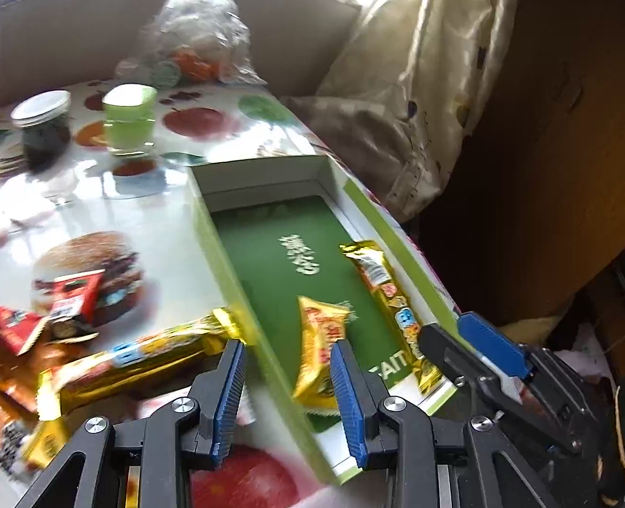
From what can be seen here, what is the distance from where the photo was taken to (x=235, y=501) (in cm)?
12.0

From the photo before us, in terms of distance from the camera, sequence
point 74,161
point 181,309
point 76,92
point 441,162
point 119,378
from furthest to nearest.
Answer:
point 441,162 > point 76,92 > point 74,161 > point 181,309 > point 119,378

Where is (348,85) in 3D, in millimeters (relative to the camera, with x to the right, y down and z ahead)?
(96, -411, 637)

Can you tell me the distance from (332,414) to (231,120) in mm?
353

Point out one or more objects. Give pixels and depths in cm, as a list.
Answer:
- table [47,210]: 18.2 cm
- short bar [319,351]: 17.6 cm

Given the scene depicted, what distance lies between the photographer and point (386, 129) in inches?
23.40

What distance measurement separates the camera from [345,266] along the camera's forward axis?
0.253 meters

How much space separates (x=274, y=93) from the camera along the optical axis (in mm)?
627

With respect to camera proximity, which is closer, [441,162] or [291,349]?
[291,349]

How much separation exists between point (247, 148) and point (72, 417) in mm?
308

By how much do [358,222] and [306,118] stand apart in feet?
1.415

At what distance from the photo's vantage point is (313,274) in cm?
23.6

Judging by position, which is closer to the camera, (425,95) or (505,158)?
(425,95)

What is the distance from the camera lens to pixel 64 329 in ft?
0.410

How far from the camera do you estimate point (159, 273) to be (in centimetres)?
19.2

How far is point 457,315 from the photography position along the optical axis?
10.69 inches

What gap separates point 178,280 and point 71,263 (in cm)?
9.0

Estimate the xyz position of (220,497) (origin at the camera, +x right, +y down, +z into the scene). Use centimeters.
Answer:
(-4.9, 13.7, 11.9)
